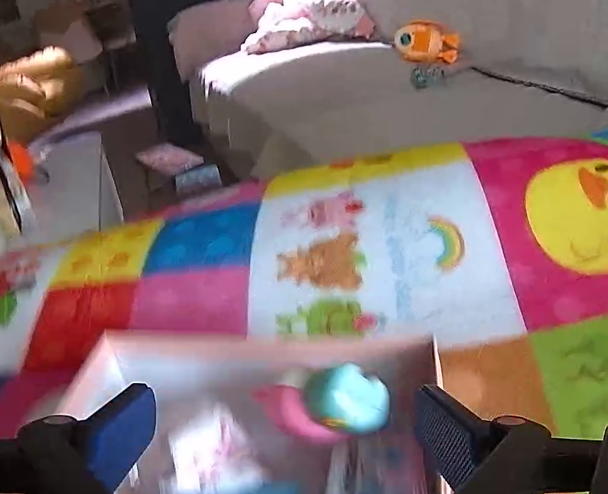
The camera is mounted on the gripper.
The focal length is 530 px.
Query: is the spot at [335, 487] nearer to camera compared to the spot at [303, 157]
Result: Yes
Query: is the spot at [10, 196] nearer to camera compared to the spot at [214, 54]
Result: Yes
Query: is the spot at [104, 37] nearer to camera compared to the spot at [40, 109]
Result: No
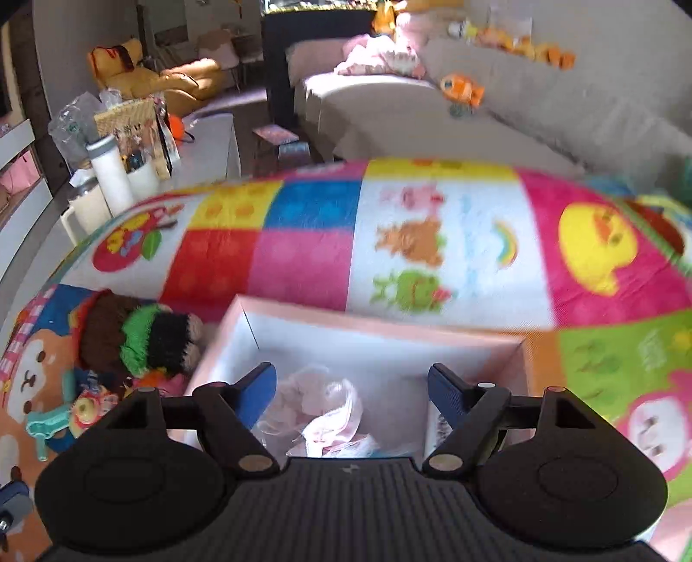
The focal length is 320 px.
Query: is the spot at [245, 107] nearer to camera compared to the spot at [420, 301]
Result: No
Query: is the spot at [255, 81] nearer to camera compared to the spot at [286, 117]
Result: No
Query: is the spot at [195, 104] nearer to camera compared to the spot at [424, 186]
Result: No
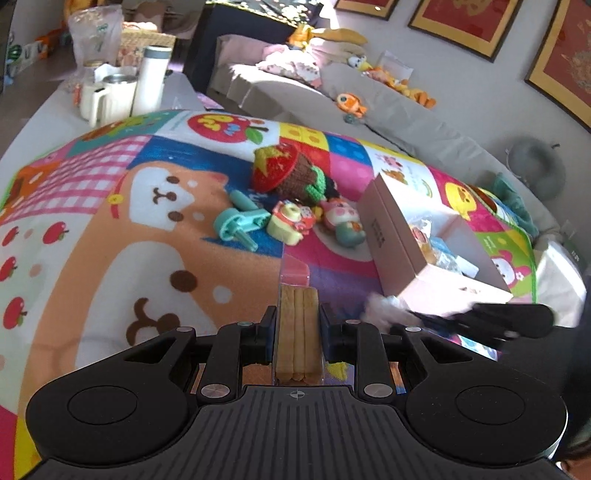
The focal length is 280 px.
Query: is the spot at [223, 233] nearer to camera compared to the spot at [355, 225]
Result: Yes
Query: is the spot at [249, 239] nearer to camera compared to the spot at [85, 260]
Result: No
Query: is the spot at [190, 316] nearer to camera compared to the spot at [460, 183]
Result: Yes
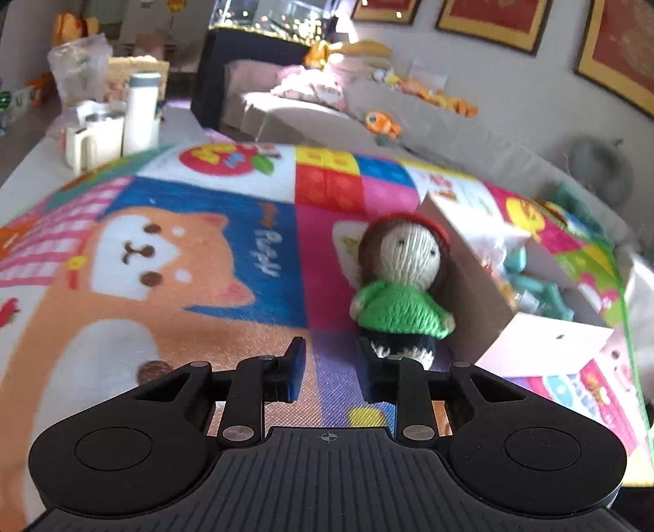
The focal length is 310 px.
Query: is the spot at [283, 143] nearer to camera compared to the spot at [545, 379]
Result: No
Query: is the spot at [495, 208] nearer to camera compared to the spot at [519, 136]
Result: Yes
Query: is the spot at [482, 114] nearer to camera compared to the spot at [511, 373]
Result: No
